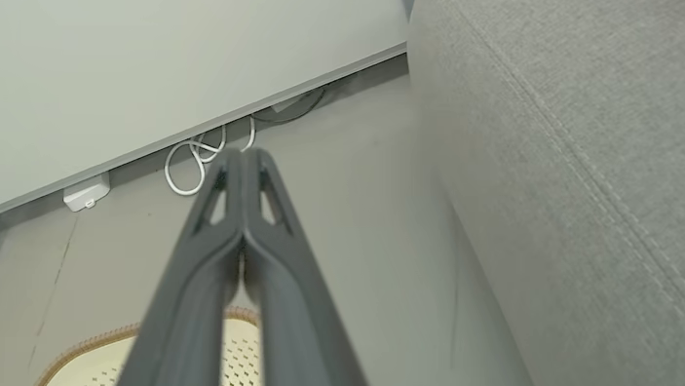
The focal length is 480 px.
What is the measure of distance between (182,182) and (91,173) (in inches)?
7.40

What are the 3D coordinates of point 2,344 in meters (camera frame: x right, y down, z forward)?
(-0.572, 0.264, 0.736)

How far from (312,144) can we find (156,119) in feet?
0.942

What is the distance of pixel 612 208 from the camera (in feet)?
0.818

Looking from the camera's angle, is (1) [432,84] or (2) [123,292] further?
(2) [123,292]

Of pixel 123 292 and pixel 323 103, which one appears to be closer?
pixel 123 292

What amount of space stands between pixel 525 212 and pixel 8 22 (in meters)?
0.737

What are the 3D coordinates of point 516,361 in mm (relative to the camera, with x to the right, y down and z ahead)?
(175, 171, 549)

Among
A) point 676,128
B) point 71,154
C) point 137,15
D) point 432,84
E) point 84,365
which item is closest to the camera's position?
point 676,128

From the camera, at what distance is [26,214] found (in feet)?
3.125

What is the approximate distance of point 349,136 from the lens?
83.6 centimetres

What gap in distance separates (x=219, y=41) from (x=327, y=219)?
334 mm

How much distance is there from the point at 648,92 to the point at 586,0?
0.291ft

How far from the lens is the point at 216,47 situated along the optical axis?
74.0cm

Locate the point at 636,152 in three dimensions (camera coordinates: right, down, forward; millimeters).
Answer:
(137, -20, 250)

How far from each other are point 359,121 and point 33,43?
559mm

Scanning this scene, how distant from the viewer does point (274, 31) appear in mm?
745

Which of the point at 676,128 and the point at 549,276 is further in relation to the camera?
the point at 549,276

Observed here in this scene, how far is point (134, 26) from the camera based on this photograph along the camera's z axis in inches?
26.73

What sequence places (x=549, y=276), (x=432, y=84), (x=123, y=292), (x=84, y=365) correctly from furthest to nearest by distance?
(x=123, y=292), (x=84, y=365), (x=432, y=84), (x=549, y=276)

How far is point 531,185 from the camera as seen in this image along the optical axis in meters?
0.295

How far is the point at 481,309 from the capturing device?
0.591 metres

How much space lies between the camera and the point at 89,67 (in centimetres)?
70.7
